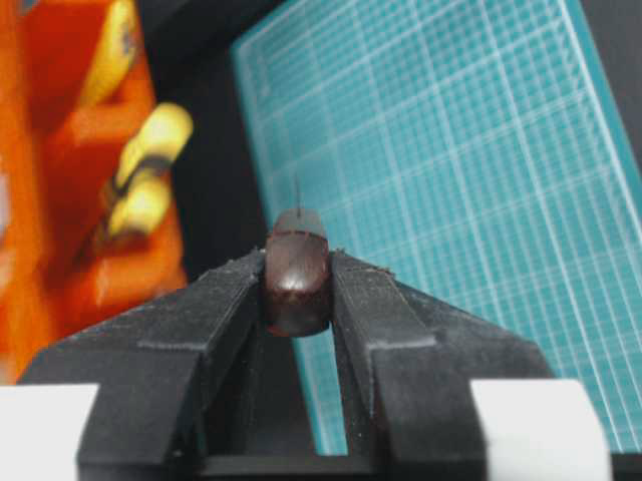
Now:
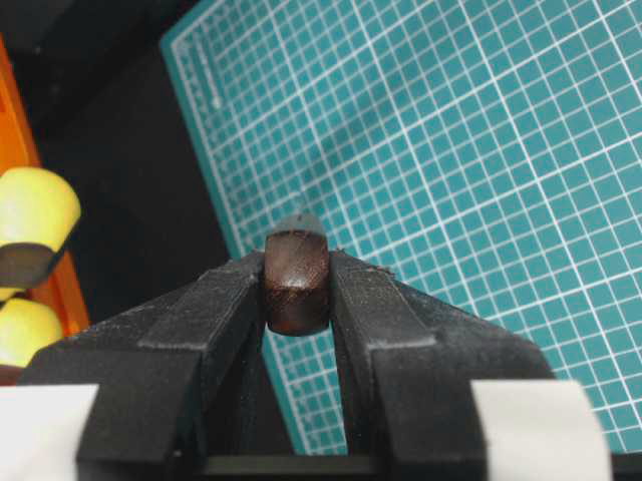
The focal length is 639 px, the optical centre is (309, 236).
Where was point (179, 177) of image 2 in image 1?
[236, 139]
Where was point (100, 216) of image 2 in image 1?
[176, 165]
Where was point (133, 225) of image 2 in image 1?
[200, 172]
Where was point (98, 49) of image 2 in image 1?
[186, 46]
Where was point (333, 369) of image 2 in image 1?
hidden
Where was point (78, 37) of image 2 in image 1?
[172, 36]
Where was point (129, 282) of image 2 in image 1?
[193, 212]
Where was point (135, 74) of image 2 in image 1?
[212, 66]
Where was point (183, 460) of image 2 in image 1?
on the gripper
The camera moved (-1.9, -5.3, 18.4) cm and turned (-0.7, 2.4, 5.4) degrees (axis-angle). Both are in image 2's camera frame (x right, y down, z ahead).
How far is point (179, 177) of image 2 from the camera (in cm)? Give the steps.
In image 1: (236, 139)
Lens distortion: small
Without the rotation = (236, 139) rotated by (0.7, -2.4, -5.4) degrees = (199, 139)
Parallax in y = 139 - 177 = -38 px
Pixels from centre = 139 - 236 = -97 px
Depth = (focal length * move down - pixels from centre * move ahead) / parallax = (639 * (-5.3) - (-97) * 18.4) / (-38) = (-3386.7 - (-1784.8)) / (-38) = -1601.9 / (-38) = 42.2 cm
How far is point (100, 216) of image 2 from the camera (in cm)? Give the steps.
In image 1: (176, 165)
Lens distortion: small
Without the rotation = (176, 165) rotated by (0.7, -2.4, -5.4) degrees = (141, 171)
Parallax in y = 171 - 216 = -45 px
Pixels from centre = 171 - 236 = -65 px
Depth = (focal length * move down - pixels from centre * move ahead) / parallax = (639 * (-5.3) - (-65) * 18.4) / (-45) = (-3386.7 - (-1196)) / (-45) = -2190.7 / (-45) = 48.7 cm
